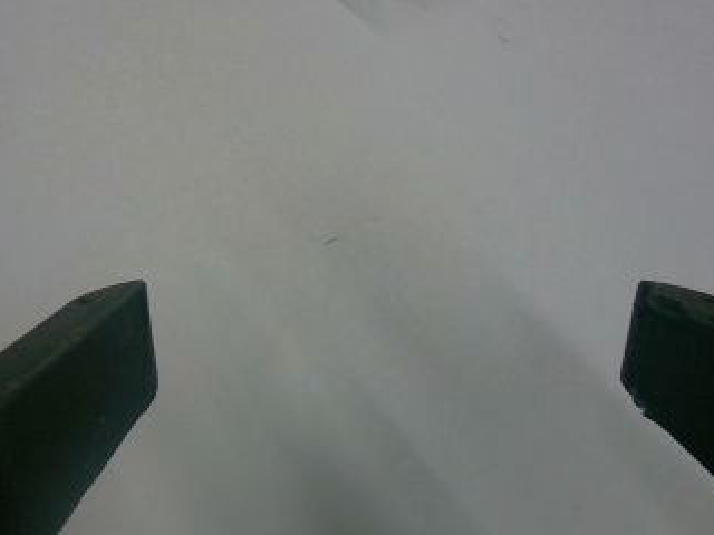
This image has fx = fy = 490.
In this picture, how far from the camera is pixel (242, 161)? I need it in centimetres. Relative to the camera, pixel (242, 161) sits at a depth of 19.2 centimetres.
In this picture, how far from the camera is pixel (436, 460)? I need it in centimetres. Relative to the camera, pixel (436, 460) sits at a depth of 14.2 centimetres.
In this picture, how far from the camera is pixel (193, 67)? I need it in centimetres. Relative to the camera, pixel (193, 67) sits at a depth of 21.9 centimetres.
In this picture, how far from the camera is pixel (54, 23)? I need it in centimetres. Relative to the camera, pixel (54, 23) sits at a depth of 22.7 centimetres.
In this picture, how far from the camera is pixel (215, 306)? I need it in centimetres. Relative to the camera, pixel (215, 306) sits at a depth of 15.9 centimetres.
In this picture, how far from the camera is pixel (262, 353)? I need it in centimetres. Relative to the camera, pixel (262, 353) sits at a depth of 15.2 centimetres.
